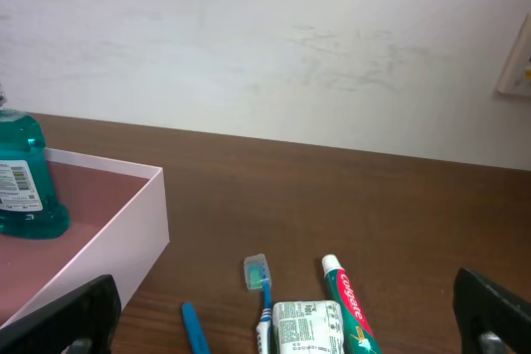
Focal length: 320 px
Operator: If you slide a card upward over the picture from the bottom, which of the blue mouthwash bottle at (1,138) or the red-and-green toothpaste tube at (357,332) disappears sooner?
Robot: the red-and-green toothpaste tube
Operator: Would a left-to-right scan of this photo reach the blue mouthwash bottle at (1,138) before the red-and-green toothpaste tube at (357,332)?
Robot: yes
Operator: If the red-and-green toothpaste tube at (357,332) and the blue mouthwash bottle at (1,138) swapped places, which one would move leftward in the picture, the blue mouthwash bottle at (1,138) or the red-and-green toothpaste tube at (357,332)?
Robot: the red-and-green toothpaste tube
